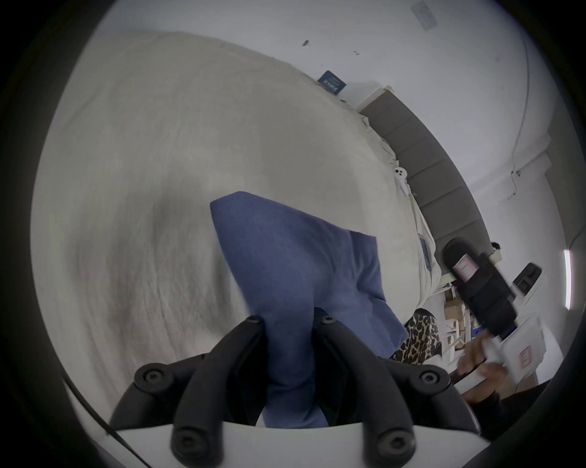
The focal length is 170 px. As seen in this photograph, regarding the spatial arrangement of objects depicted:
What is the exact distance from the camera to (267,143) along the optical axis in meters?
0.222

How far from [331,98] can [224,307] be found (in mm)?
926

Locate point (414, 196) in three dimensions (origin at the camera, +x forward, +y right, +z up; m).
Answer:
(0.678, 0.575, 0.181)

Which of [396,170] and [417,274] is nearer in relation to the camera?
[417,274]

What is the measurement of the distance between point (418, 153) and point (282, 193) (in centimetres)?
85.7

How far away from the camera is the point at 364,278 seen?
0.179 metres

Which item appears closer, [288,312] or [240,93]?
[288,312]

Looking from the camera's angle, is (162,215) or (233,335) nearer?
(233,335)

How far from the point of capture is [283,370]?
3.09 inches

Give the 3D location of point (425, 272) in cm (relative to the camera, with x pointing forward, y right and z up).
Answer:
(49.1, 47.0, -13.5)

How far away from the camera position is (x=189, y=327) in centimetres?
10.0

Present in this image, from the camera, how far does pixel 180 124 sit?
0.474 feet

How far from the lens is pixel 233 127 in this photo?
19.4 centimetres

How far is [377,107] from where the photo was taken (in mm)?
821

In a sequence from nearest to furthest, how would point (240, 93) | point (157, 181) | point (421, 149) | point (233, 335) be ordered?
1. point (233, 335)
2. point (157, 181)
3. point (240, 93)
4. point (421, 149)

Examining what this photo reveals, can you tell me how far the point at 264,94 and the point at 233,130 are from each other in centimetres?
17.7

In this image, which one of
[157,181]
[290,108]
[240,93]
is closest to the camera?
[157,181]

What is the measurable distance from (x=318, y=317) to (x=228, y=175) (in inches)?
6.13

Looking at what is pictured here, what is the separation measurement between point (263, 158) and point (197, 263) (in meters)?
0.152

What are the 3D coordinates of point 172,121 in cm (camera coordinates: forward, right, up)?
(13.9, -13.9, 13.1)

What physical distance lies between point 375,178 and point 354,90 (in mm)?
920

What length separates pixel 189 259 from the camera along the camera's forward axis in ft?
0.388

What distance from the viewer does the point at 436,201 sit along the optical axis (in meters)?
0.594
